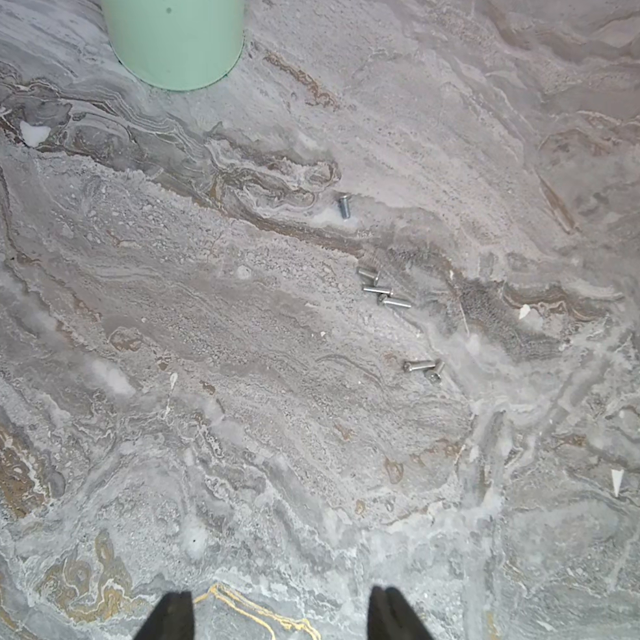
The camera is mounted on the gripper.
* **gap fingertips the pale green cup:** 31.9 centimeters.
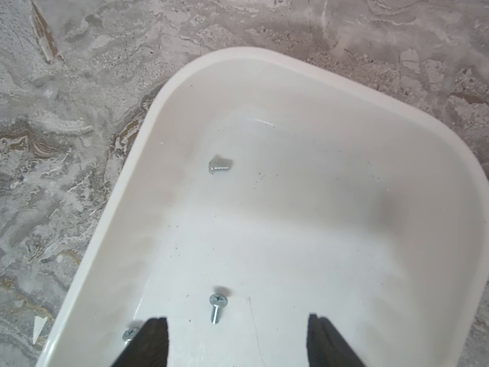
* **gap fingertips the screw at <217, 299>:** 10.2 centimeters.
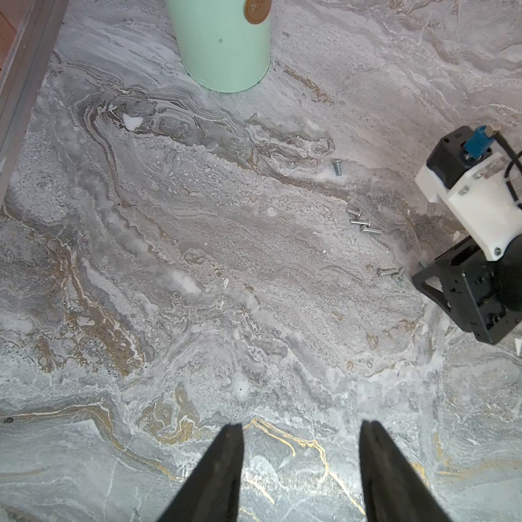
* **gap fingertips the pale green cup:** 32.1 centimeters.
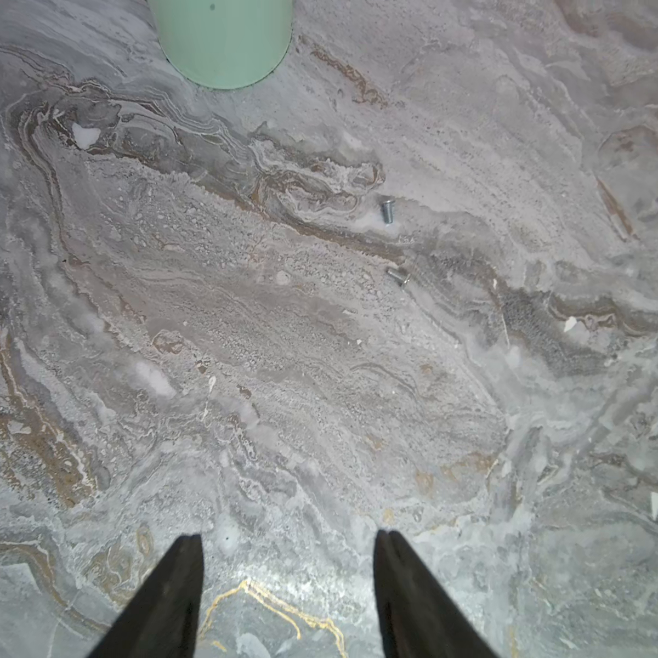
* **gap fingertips the screw at <397, 272>:** 21.1 centimeters.
